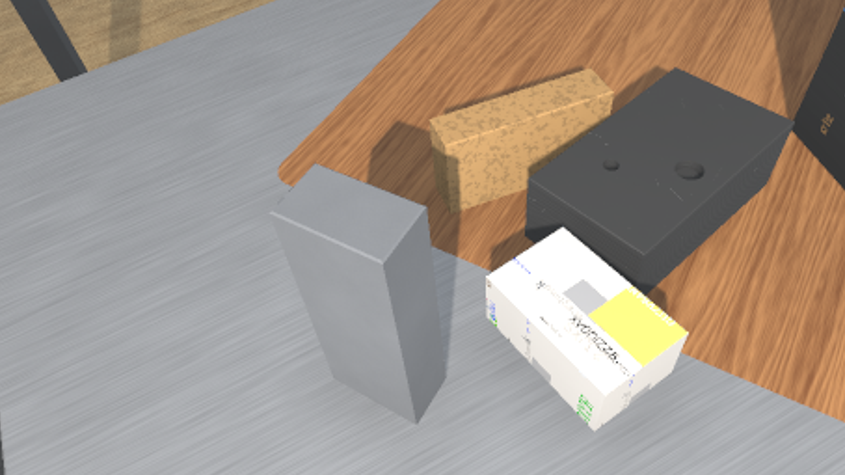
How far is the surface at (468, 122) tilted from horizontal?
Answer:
about 0°
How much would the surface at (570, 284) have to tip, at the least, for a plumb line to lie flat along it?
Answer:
about 90°
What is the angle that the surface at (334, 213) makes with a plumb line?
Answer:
about 90°
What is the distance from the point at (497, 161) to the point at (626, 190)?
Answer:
about 7.5 centimetres
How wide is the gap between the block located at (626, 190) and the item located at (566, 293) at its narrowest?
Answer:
about 0.5 centimetres
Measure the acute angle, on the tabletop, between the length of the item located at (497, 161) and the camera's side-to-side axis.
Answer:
about 20°
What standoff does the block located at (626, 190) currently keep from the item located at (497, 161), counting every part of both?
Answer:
about 0.6 centimetres
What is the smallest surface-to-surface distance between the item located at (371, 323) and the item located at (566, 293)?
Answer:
about 3.8 centimetres
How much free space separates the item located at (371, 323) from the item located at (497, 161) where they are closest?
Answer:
about 9.5 centimetres
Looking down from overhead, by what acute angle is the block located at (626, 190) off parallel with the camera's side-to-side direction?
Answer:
about 42°
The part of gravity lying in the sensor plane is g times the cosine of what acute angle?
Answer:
about 51°
